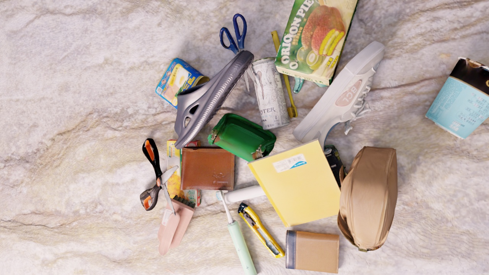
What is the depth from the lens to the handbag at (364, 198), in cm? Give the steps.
Opposite edges: (371, 146), (364, 251)
Real span across the view ≈ 19.2 cm
Apparent span = √((371 − 364)² + (251 − 146)²) = 105 px
Focal length ≈ 350 px
Depth = focal length × real span / apparent span = 350 × 19.2 / 105 = 64.0 cm
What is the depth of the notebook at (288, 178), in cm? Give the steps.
Opposite edges: (266, 195), (333, 172)
Real span across the view ≈ 14.3 cm
Apparent span = √((333 − 266)² + (195 − 172)²) = 71 px
Depth = focal length × real span / apparent span = 350 × 14.3 / 71 = 70.5 cm
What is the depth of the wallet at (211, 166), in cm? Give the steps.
Opposite edges: (181, 168), (234, 168)
Real span across the view ≈ 12.1 cm
Apparent span = 234 − 181 = 53 px
Depth = focal length × real span / apparent span = 350 × 12.1 / 53 = 79.9 cm
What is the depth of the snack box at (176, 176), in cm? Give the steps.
Opposite edges: (195, 141), (196, 206)
Real span across the view ≈ 15.6 cm
Apparent span = √((196 − 195)² + (206 − 141)²) = 65 px
Depth = focal length × real span / apparent span = 350 × 15.6 / 65 = 84.0 cm
